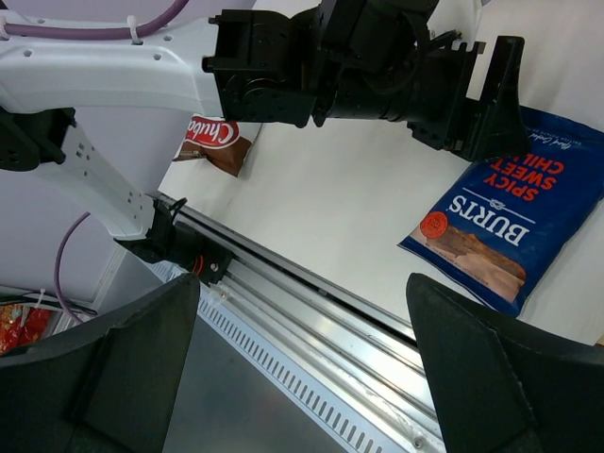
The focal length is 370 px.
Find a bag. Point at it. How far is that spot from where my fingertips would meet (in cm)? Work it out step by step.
Where the fingertips would meet: at (301, 278), depth ~ 14.9 cm
Bag: at (495, 231), depth ~ 34.9 cm
Forward = object depth - fingertip depth = 34.9 - 14.9 = 20.0 cm
Right of the fingertips ~ 18.2 cm
Down from the fingertips ~ -1.8 cm
Distance = sqrt(forward**2 + right**2 + down**2) = sqrt(20.0**2 + 18.2**2 + (-1.8)**2) = 27.1 cm
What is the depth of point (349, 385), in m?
0.412
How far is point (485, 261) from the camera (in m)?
0.348
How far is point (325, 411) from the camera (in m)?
0.419
